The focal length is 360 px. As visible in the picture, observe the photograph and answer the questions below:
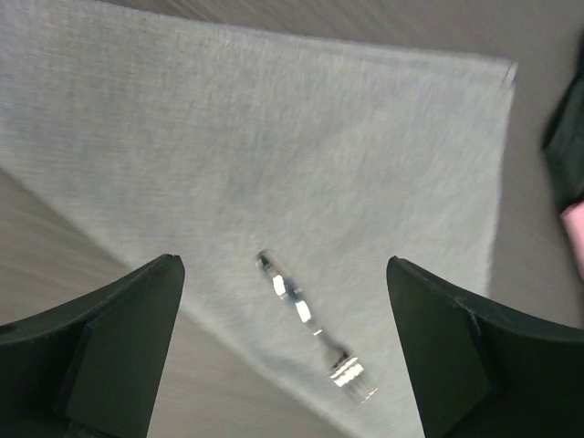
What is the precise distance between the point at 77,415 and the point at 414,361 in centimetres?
9.7

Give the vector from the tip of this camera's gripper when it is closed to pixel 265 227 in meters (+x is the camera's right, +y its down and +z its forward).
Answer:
(-0.016, -0.013, 0.115)

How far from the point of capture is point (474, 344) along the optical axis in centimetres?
8.1

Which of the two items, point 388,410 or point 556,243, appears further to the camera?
point 556,243

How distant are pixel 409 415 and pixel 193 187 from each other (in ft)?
1.01

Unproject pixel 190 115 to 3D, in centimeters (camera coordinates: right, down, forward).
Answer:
(-6.7, -6.8, 23.1)

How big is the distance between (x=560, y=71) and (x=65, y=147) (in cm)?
44.3

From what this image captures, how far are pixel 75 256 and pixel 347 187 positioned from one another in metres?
0.20

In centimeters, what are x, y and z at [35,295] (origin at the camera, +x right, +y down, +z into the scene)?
(-15.8, 4.5, 21.6)

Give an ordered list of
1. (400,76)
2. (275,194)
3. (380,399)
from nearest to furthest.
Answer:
(275,194)
(400,76)
(380,399)

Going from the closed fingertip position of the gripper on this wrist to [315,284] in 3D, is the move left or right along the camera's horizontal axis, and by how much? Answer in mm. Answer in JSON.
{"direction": "right", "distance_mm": 21}

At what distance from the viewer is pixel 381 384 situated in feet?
1.09

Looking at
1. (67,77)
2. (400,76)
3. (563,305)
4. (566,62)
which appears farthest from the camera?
(563,305)

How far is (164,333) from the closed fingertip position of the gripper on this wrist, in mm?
53

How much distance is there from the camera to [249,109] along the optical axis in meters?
0.24

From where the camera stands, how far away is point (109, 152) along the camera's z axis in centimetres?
21.7

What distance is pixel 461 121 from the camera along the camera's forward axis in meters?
0.32

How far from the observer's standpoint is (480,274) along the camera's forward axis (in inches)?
14.20

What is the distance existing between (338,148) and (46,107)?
19.0 cm

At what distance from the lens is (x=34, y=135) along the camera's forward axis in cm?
19.9

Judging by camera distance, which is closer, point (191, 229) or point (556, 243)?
point (191, 229)

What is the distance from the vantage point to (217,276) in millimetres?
258

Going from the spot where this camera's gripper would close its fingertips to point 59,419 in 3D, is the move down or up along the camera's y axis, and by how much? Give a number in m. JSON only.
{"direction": "down", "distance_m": 0.022}

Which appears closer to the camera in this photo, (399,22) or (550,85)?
(399,22)

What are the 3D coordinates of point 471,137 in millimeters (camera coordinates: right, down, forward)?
(162, -76, 323)

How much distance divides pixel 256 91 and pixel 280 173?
0.06 m

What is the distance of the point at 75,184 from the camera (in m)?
0.21
